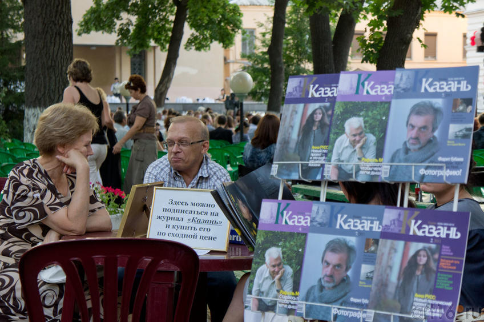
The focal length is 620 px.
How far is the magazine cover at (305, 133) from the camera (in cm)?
209.8
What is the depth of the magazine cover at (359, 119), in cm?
200.4
